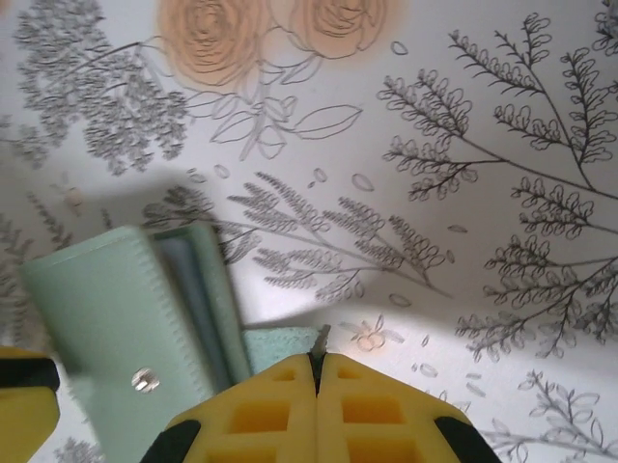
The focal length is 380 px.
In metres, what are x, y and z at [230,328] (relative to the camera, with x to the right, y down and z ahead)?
(-0.029, 0.034, 0.133)

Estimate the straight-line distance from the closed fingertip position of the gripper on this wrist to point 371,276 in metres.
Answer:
0.04

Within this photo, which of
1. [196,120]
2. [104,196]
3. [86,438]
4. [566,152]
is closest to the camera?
[566,152]

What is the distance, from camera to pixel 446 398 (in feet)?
0.38

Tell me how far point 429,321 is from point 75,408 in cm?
17.6

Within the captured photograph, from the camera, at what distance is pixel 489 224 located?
0.10m

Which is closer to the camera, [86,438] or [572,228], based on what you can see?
[572,228]

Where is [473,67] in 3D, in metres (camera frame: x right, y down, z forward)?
(0.041, -0.041, 0.094)

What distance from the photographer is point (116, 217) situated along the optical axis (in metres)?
0.15

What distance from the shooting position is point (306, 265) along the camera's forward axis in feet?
0.40

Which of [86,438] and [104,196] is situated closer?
[104,196]

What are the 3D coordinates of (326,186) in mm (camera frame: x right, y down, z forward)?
(5, -13, 114)

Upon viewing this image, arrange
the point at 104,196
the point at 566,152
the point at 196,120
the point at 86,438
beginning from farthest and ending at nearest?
the point at 86,438
the point at 104,196
the point at 196,120
the point at 566,152

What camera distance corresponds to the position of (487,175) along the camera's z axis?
0.10 m

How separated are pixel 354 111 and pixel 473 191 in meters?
0.04

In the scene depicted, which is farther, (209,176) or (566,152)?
(209,176)

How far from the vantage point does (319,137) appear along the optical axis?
112 millimetres

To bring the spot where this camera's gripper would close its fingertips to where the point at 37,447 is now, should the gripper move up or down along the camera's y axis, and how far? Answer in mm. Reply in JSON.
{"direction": "down", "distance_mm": 35}

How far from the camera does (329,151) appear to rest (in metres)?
0.11

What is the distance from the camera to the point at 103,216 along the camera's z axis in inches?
5.85

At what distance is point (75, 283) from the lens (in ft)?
0.42

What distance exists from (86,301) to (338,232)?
3.54 inches

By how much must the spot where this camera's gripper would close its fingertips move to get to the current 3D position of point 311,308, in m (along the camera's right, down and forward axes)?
(-0.001, -0.010, 0.031)

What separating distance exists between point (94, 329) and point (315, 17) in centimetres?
12.4

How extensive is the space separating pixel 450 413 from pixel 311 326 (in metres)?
0.07

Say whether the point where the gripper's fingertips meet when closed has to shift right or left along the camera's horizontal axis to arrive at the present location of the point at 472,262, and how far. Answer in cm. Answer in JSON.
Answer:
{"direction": "right", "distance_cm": 4.3}

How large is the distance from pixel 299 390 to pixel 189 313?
0.227 ft
